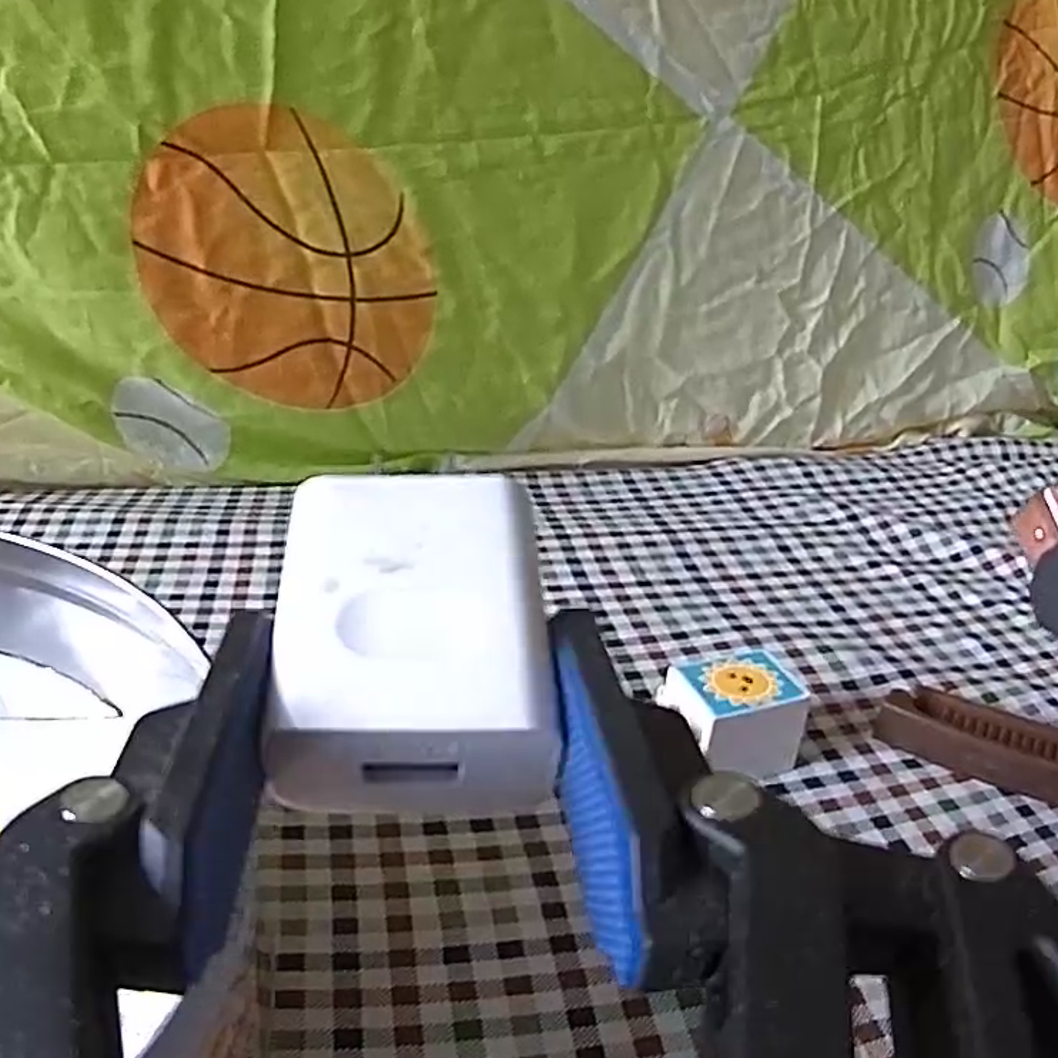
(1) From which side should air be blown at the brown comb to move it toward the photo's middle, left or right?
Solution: Right
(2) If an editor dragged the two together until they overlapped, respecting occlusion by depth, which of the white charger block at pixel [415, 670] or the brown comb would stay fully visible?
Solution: The white charger block
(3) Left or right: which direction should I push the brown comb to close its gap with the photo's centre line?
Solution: Left
